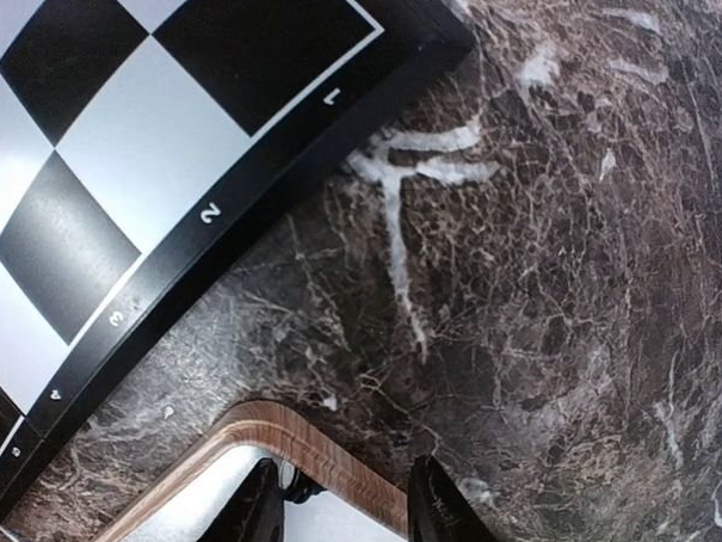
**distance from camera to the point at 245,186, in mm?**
About 73 mm.

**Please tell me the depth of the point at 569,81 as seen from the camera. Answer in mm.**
About 88 mm.

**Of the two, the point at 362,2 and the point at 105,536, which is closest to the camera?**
The point at 362,2.

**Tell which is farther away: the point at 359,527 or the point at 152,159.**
The point at 359,527.

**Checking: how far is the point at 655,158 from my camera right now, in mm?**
About 93 mm.

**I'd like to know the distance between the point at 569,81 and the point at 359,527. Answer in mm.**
About 140 mm.

